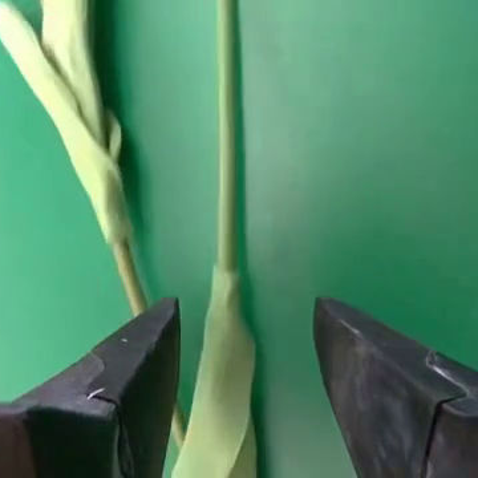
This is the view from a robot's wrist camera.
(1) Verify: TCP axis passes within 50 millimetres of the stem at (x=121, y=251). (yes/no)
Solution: Yes
